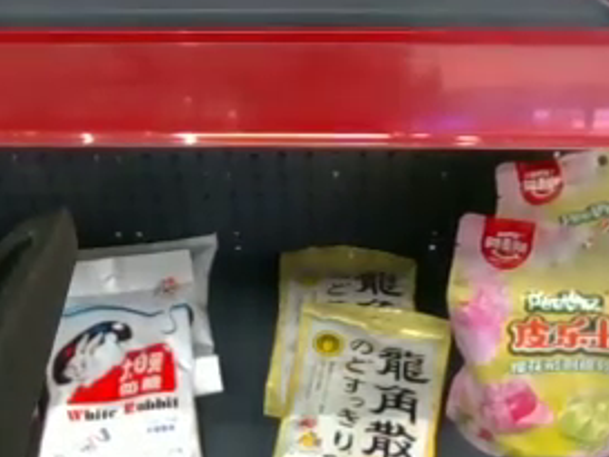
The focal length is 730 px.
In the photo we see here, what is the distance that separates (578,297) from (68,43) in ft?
1.253

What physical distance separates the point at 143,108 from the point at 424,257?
0.495 meters

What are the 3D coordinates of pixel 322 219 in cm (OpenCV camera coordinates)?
(1.7, -0.8, 70.9)

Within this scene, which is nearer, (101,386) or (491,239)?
(491,239)

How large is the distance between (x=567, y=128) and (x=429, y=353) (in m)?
0.400

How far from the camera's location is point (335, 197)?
694mm

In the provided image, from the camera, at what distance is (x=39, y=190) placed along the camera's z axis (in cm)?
69.4

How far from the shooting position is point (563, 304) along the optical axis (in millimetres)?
507

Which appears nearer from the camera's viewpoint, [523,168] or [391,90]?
[391,90]

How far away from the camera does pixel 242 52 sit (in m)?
0.257

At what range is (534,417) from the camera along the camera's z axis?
54.8cm

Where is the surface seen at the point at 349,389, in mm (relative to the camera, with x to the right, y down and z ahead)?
(37, 133, 605)

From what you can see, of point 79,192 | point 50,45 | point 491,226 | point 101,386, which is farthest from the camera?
point 79,192

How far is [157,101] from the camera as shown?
26.3 cm

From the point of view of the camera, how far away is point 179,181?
26.98 inches

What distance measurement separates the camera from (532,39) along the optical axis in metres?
0.253

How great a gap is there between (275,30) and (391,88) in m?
0.045

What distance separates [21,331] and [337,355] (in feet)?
1.775

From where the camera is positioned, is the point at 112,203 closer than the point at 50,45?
No

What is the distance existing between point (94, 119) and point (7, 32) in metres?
0.041

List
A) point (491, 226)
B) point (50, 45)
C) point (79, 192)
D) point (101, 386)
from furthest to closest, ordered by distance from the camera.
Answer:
point (79, 192) > point (101, 386) > point (491, 226) > point (50, 45)

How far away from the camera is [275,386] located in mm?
621

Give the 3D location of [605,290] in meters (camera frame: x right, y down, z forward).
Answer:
(0.203, 0.043, 0.498)
